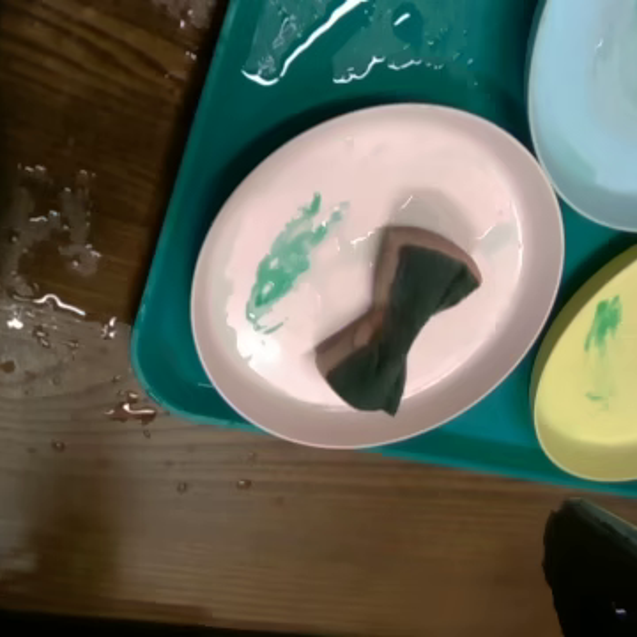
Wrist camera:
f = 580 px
**Question:** Looking at this image, is the white plate at column 413, row 165 narrow enough for a gripper whose fingers open to 10in? Answer in JSON.
**Answer:** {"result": true}

**Question:** Up or down: where is the white plate at column 413, row 165 in the image relative to the sponge at column 429, row 276? Answer in JSON.
**Answer:** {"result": "up"}

**Question:** Is the white plate at column 413, row 165 down or up from the tray at column 358, row 61 as it appears in the image? Answer in JSON.
**Answer:** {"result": "down"}

